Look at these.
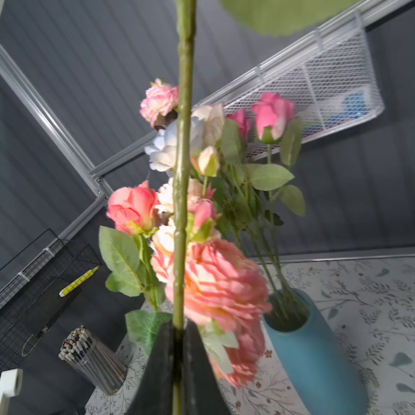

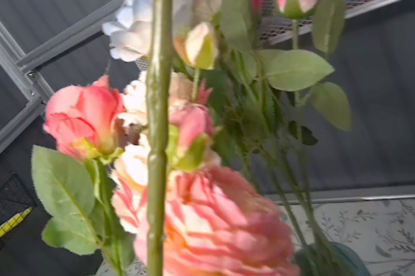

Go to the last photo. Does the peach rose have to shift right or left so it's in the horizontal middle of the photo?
Right.
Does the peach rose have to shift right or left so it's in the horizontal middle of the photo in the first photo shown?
Right.
